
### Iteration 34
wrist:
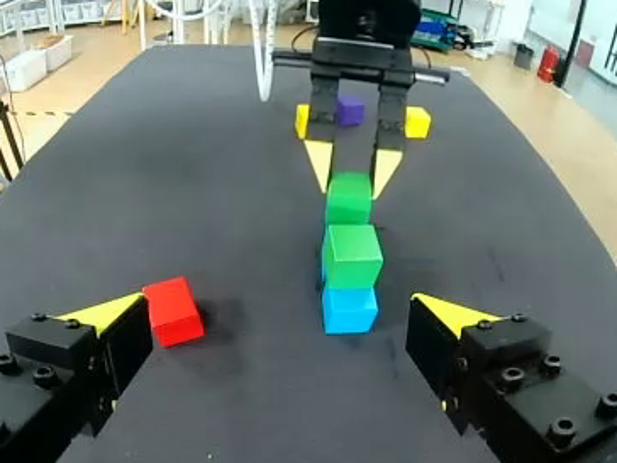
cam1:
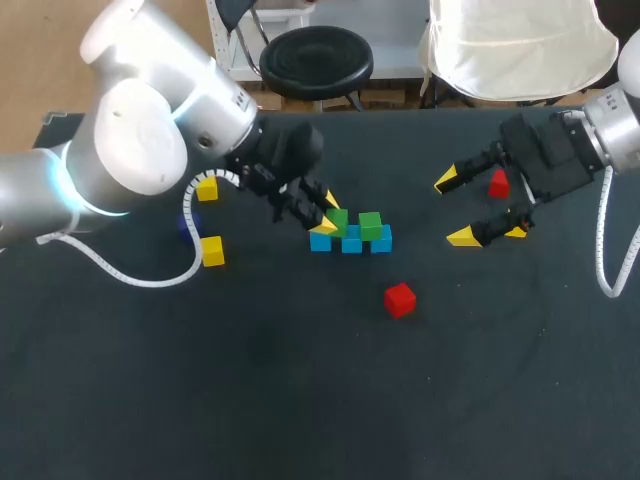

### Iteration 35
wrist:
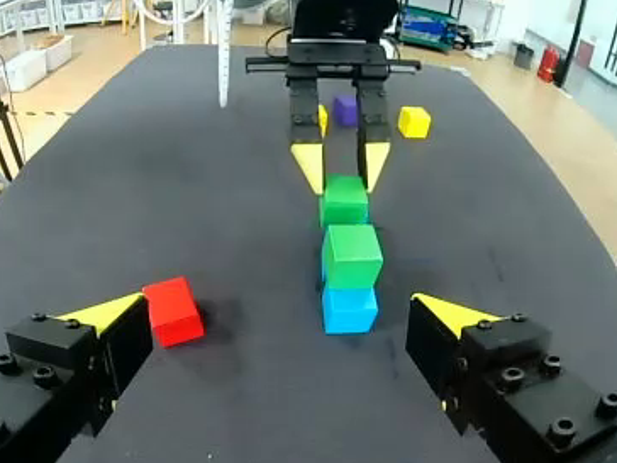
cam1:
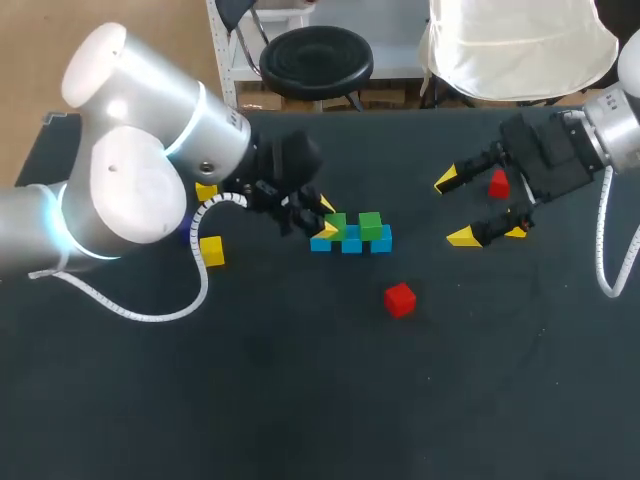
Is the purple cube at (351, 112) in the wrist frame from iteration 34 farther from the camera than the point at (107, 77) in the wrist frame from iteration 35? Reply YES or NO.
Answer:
NO
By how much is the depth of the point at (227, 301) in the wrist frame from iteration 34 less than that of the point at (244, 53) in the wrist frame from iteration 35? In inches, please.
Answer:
14.0
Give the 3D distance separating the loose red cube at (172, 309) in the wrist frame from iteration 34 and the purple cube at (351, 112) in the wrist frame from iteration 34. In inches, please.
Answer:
13.1
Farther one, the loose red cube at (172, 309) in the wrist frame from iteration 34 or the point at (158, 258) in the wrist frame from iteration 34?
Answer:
point at (158, 258) in the wrist frame from iteration 34
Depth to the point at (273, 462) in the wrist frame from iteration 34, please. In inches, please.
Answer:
6.7
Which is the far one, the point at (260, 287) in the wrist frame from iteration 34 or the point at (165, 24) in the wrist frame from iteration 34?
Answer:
point at (165, 24) in the wrist frame from iteration 34
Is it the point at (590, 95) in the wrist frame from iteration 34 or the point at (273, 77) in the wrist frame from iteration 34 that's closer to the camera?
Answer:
point at (273, 77) in the wrist frame from iteration 34
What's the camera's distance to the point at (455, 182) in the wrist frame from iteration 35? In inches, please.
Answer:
14.7
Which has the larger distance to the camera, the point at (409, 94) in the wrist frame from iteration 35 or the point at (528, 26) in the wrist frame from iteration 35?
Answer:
point at (528, 26) in the wrist frame from iteration 35
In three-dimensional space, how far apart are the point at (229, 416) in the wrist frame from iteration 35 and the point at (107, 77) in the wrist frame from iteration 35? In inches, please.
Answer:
109.7
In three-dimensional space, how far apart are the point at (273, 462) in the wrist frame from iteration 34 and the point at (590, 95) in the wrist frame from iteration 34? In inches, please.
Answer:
175.2
